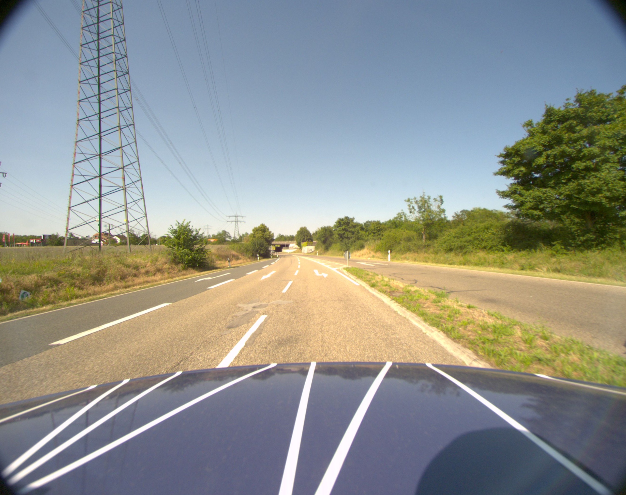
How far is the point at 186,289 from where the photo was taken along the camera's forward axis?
10.7m

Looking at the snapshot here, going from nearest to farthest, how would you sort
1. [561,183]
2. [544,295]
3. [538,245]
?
[544,295] → [561,183] → [538,245]

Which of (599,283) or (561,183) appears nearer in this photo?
(599,283)

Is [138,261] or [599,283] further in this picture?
[138,261]

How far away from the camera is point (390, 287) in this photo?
28.5ft

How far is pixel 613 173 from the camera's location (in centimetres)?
973

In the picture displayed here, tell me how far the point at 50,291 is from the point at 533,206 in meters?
23.8

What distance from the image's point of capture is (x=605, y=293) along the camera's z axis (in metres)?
7.10

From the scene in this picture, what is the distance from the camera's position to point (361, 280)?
1060 cm

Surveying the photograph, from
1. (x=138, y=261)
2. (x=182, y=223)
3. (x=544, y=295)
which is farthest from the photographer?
(x=182, y=223)

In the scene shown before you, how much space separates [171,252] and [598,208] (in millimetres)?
27571

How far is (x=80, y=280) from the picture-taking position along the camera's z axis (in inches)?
435

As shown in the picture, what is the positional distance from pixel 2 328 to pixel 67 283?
18.6 feet

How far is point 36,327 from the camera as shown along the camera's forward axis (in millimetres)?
5766

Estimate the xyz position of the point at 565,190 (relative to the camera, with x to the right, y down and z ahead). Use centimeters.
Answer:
(1216, -274, 1076)

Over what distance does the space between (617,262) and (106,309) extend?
2056 cm

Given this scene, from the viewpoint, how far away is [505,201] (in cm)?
1375

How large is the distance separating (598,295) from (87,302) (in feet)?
57.2

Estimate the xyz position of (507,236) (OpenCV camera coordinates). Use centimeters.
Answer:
(1350, -77, 1549)

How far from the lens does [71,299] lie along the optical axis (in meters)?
9.55

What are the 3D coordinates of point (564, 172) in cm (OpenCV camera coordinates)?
(1299, -383, 1155)

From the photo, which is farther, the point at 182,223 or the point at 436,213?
the point at 436,213

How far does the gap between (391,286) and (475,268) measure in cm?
1081
